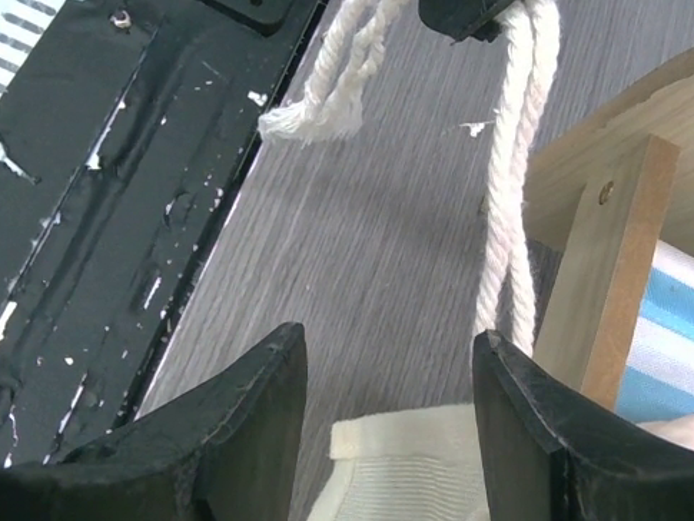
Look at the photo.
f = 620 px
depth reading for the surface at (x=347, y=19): 17.1 centimeters
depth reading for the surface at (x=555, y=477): 6.9 centimeters
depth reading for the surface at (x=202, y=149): 30.0 centimeters
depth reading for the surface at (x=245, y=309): 29.0 centimeters
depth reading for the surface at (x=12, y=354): 26.4 centimeters
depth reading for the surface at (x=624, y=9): 38.1 centimeters
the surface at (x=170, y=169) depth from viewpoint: 29.5 centimeters
